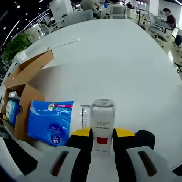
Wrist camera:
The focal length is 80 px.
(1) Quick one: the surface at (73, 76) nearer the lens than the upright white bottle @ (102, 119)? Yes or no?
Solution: no
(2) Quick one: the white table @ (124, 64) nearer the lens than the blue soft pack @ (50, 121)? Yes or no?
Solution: no
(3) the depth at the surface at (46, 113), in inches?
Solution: Roughly 5.5 in from the viewpoint.
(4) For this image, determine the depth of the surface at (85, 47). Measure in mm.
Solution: Depth: 335 mm.
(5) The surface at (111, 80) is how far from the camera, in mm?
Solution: 218 mm from the camera.
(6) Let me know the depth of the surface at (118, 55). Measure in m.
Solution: 0.261 m.
